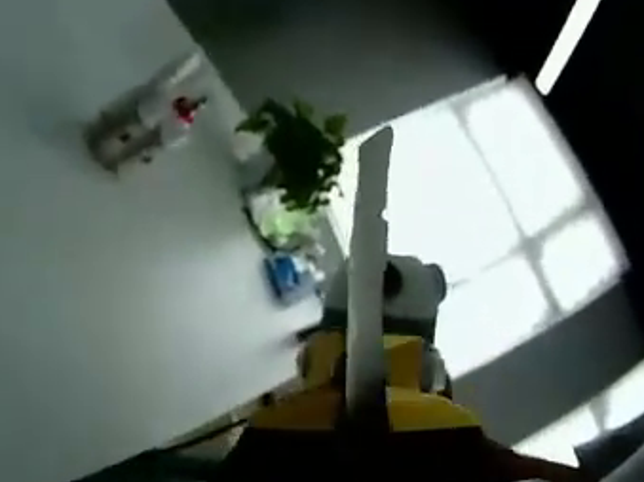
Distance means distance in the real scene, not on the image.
- the point at x=94, y=374 → the point at x=508, y=95 length: 311.7 cm
- depth at the point at x=508, y=95: 268.5 cm
- the point at x=454, y=84 z distance from camera: 271.7 cm
- distance camera to the point at x=31, y=213: 30.1 cm
- the point at x=454, y=84 to the point at x=143, y=232 dist: 276.9 cm
- the point at x=94, y=374 camera range: 30.6 cm
- the point at x=462, y=268 range from camera: 253.3 cm
- farther from viewpoint the point at x=147, y=382 vs the point at x=143, y=232: the point at x=143, y=232
